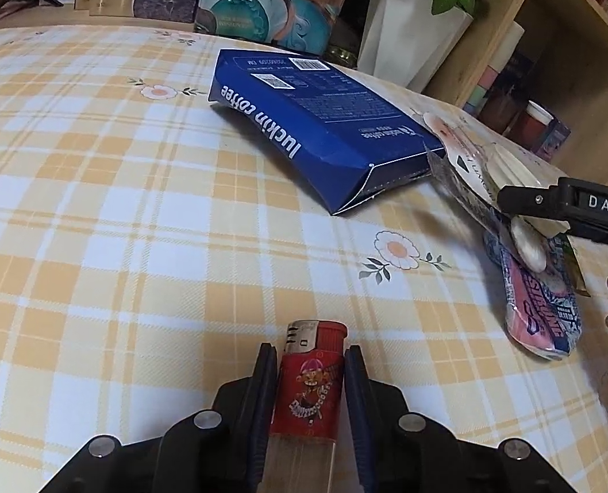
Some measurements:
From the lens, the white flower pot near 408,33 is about forty-six centimetres away.
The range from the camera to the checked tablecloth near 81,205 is fifteen centimetres.
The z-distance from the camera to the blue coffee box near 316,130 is nineteen centimetres.
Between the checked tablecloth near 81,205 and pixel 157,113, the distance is eleven centimetres.
